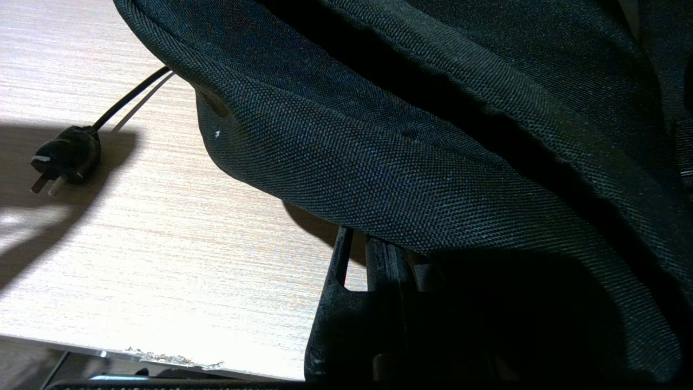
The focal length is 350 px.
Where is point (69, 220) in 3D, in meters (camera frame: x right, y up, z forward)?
(-0.184, -0.014, 0.233)

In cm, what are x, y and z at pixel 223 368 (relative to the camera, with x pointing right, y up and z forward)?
(-6.8, -9.2, 19.4)

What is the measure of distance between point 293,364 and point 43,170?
0.691ft

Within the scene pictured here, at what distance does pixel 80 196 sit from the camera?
24.2 centimetres

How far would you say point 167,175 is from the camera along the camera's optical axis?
252 mm

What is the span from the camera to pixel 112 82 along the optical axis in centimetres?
29.3

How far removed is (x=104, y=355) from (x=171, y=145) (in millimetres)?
144

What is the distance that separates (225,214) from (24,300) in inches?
4.83

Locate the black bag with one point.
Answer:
[433, 136]

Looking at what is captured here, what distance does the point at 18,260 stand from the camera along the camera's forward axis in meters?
0.22

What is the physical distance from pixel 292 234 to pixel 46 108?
0.23 m

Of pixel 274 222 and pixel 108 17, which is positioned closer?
pixel 274 222

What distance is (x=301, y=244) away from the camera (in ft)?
0.75

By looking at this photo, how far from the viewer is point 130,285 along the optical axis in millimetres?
214

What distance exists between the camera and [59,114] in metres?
0.28

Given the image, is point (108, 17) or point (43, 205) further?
point (108, 17)

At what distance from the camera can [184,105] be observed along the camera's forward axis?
283 mm

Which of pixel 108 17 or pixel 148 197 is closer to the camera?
pixel 148 197
